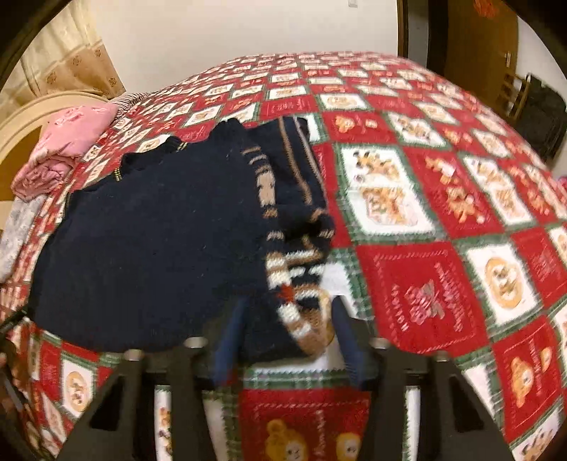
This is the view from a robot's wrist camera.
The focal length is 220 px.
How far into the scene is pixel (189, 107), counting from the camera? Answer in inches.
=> The camera is 17.7in from pixel (189, 107).
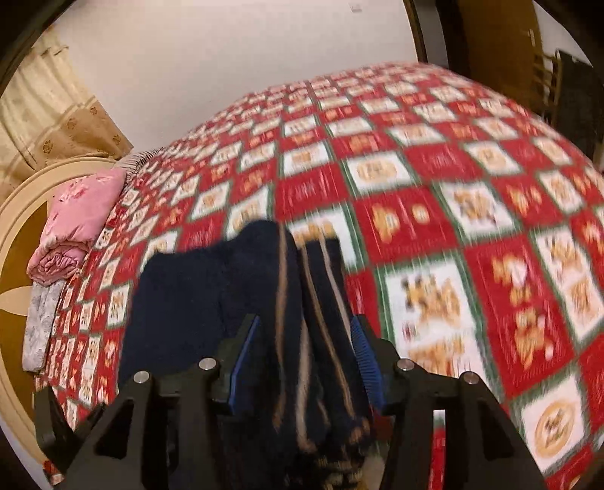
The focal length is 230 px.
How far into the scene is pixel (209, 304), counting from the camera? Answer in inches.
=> The camera is 7.3in from pixel (209, 304).
